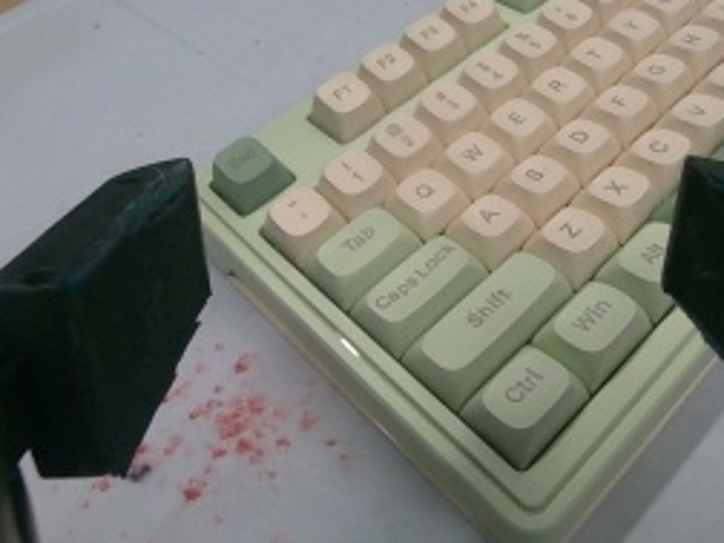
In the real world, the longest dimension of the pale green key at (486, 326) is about 40 mm.
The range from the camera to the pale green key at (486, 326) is 141 mm.
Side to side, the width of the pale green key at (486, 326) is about 17 mm.
